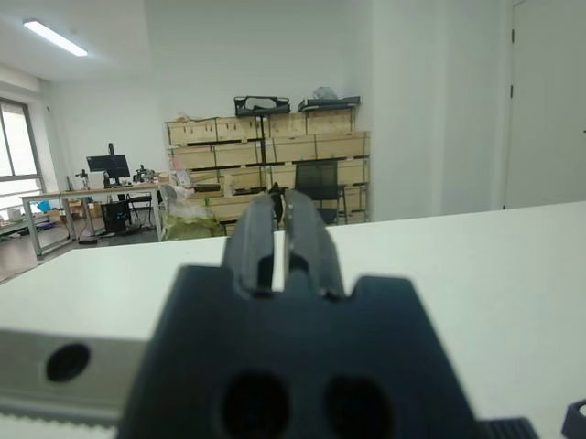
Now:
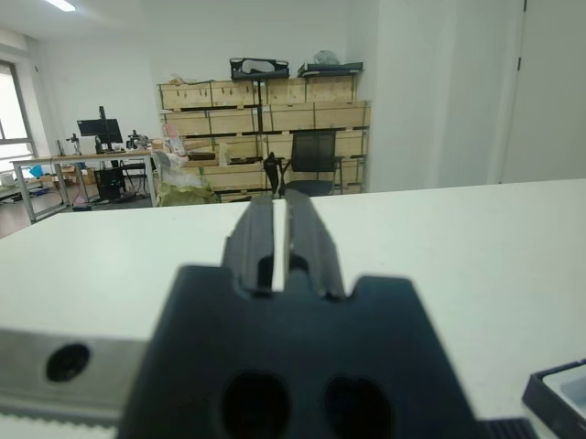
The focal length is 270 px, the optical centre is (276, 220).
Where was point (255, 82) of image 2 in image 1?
[257, 118]
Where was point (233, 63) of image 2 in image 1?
[236, 101]
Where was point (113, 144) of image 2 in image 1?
[120, 179]
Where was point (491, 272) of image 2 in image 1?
[514, 301]
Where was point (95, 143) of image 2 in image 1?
[103, 178]
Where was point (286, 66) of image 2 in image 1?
[286, 102]
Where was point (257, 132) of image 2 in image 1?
[261, 163]
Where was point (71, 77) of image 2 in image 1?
[82, 116]
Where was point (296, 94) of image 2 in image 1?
[297, 127]
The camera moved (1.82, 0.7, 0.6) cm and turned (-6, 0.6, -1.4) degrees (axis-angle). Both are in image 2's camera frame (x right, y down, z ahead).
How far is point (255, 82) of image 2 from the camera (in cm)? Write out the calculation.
Same point in image 1: (257, 118)
Lens distortion: small
Corrected for the turn = (257, 118) rotated by (6, -0.6, 1.4) degrees = (256, 84)
Parallax in y = 84 − 82 = 2 px, too small to triangulate
Estimated depth ≈ 258.3 cm
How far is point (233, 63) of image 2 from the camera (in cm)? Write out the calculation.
Same point in image 1: (236, 101)
Lens distortion: small
Corrected for the turn = (236, 101) rotated by (6, -0.6, 1.4) degrees = (234, 64)
Parallax in x = 234 − 233 = 1 px, too small to triangulate
Estimated depth ≈ 242.8 cm
